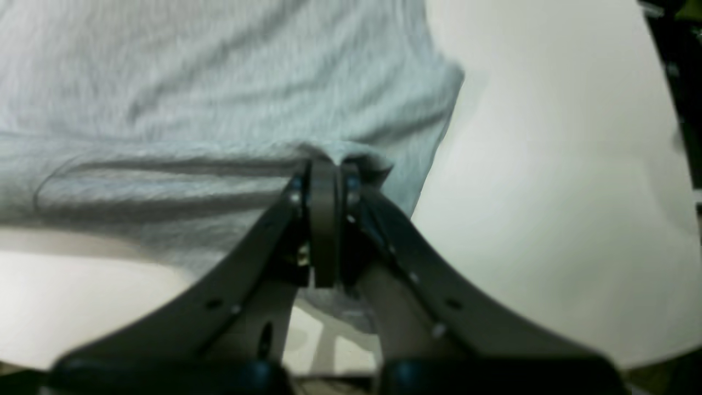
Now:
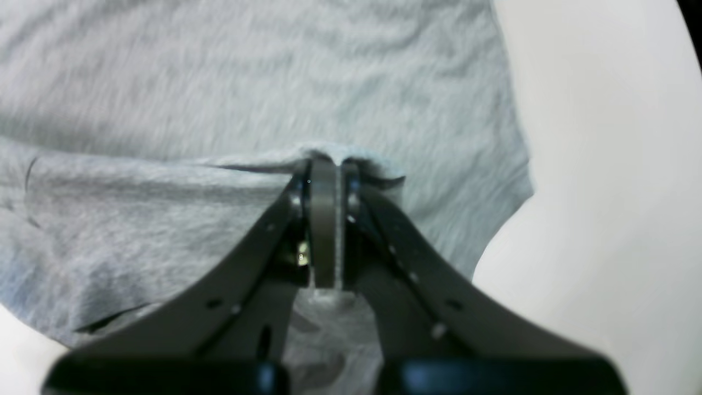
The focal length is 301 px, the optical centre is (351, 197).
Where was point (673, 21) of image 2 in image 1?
out of view
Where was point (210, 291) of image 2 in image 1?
on the gripper
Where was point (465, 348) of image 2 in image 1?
on the gripper
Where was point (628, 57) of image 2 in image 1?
out of view
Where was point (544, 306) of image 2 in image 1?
[460, 19]
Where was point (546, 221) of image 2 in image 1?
out of view
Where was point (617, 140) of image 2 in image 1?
out of view
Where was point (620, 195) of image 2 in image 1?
out of view
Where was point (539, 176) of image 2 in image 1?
out of view
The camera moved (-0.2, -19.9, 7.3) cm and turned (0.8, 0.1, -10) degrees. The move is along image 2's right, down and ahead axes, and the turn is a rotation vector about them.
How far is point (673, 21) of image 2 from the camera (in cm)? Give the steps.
In image 1: out of view, so can't triangulate
Depth ≈ 24.2 cm
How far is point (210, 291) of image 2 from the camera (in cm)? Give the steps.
In image 1: it moves with the camera, so can't triangulate
Depth ≈ 6.0 cm
